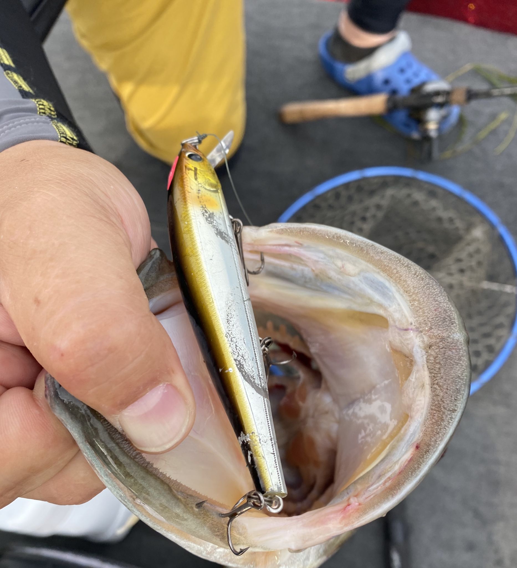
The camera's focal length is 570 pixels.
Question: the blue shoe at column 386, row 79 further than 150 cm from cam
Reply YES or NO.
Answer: NO

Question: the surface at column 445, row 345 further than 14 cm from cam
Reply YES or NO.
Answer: YES

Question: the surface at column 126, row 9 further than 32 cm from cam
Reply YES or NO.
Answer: YES

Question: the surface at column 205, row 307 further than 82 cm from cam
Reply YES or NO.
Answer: NO

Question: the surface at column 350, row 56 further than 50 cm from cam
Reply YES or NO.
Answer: YES

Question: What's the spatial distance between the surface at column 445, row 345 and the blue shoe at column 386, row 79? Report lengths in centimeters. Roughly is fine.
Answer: Around 64 cm.

